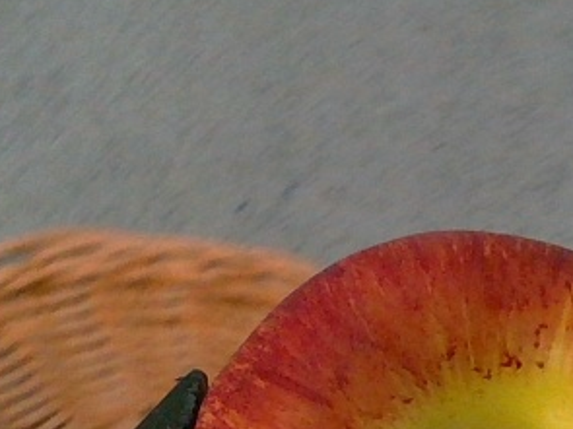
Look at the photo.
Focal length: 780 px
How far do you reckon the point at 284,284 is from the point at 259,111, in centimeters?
Approximately 14.1 cm.

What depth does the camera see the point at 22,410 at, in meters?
I'd say 0.226 m.

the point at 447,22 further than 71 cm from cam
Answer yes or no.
No.

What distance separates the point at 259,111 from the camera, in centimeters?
That's 32.4 cm.

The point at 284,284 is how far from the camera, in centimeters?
The camera is 19.6 cm from the point at 284,284.

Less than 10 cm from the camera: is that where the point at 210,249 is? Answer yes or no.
No.

